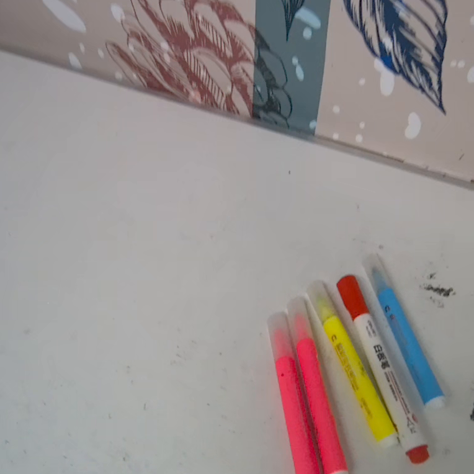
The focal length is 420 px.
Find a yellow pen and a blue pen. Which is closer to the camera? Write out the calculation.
Yellow pen: pixel (381, 426), depth ≈ 28.6 cm
Blue pen: pixel (402, 330), depth ≈ 33.1 cm
Compare the depths: 28.6 < 33.1
Answer: yellow pen
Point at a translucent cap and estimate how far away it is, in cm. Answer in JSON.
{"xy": [319, 297], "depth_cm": 35.4}
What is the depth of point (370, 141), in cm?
50.8
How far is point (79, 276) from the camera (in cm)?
36.7
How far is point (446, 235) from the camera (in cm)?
41.0
